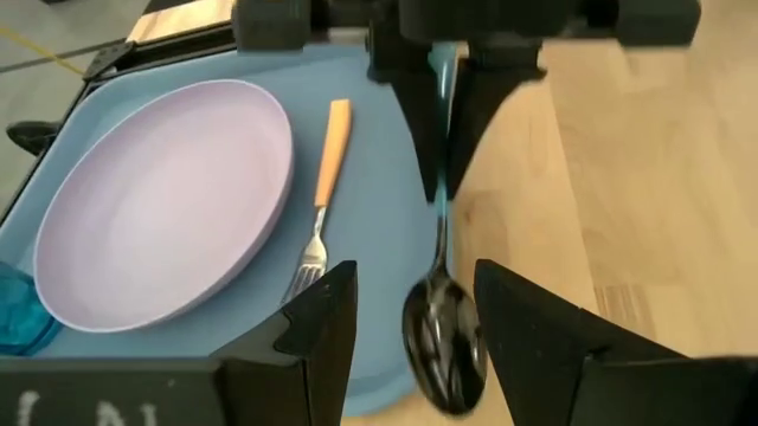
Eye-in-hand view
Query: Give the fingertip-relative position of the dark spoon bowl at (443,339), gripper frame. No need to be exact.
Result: Right: 1 cm, down: 4 cm and forward: 3 cm
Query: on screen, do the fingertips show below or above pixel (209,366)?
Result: Above
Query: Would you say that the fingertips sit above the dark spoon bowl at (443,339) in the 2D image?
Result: Yes
